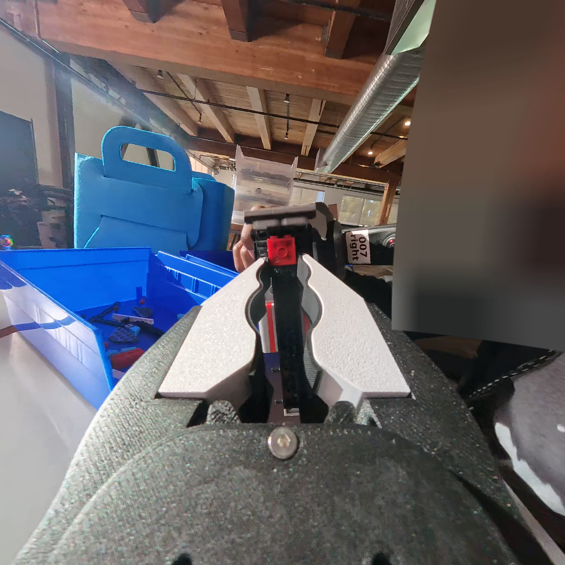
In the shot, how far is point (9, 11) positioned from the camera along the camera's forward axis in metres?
2.981

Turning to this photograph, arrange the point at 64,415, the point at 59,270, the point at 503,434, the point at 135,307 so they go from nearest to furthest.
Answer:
the point at 64,415 → the point at 503,434 → the point at 59,270 → the point at 135,307

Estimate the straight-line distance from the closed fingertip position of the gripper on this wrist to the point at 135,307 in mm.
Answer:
375

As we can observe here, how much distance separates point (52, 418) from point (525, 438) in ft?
1.502

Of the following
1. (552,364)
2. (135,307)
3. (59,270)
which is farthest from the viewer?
(135,307)

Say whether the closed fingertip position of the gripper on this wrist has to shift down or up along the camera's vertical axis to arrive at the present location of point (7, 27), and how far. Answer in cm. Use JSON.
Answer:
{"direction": "up", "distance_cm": 309.6}

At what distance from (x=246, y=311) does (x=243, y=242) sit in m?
0.159

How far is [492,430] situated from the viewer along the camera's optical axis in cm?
29.7

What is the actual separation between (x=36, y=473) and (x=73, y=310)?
284 mm

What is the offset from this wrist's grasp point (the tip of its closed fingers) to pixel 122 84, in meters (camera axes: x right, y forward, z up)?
(-3.025, 4.339, 3.745)

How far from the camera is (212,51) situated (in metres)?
3.085

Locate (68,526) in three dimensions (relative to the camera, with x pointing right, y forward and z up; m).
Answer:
(-0.039, 0.043, -0.044)

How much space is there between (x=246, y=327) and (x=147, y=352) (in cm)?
3.2

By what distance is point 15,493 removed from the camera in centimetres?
15.6

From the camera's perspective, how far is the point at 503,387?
11.29 inches

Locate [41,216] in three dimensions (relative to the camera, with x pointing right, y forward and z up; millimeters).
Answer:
(-3228, 3177, 889)

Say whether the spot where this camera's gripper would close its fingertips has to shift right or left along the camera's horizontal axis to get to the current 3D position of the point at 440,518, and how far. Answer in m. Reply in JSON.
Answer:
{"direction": "right", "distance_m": 0.027}

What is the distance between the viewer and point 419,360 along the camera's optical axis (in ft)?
0.237

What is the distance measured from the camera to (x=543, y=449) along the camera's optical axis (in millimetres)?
225

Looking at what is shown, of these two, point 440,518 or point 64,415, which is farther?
point 64,415

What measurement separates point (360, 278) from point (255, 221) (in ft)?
0.955

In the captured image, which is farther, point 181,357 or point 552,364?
point 552,364

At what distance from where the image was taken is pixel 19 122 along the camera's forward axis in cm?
310.1

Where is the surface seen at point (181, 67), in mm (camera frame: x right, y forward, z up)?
(-1364, 3208, 2913)

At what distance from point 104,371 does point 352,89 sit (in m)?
4.162

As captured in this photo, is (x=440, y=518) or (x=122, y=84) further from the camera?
(x=122, y=84)

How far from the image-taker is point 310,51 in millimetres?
3079
